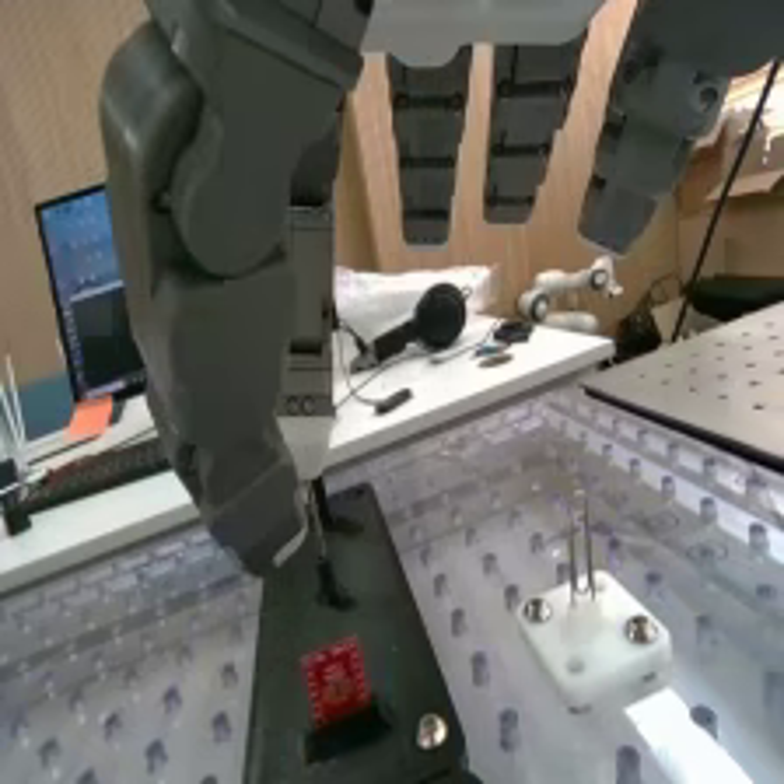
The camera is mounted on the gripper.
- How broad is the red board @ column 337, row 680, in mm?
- 18 millimetres
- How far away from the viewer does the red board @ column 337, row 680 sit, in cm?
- 15.5 centimetres
